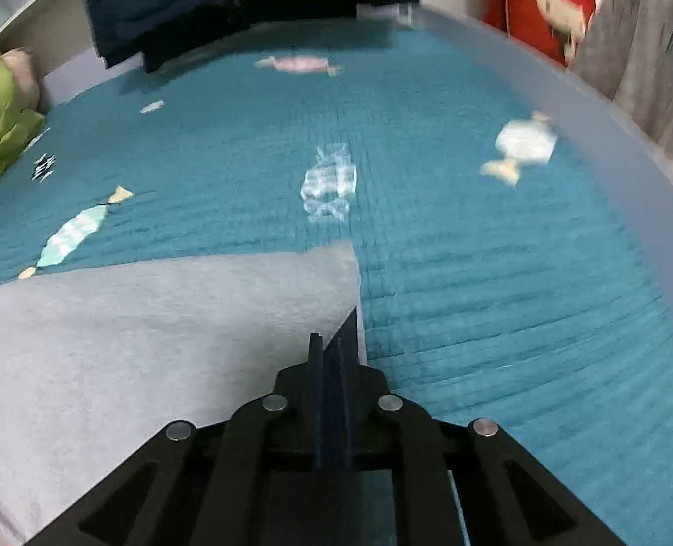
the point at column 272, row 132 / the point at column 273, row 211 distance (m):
0.127
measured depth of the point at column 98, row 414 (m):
0.137
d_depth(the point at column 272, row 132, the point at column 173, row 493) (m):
0.262
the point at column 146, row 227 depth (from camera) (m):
0.238
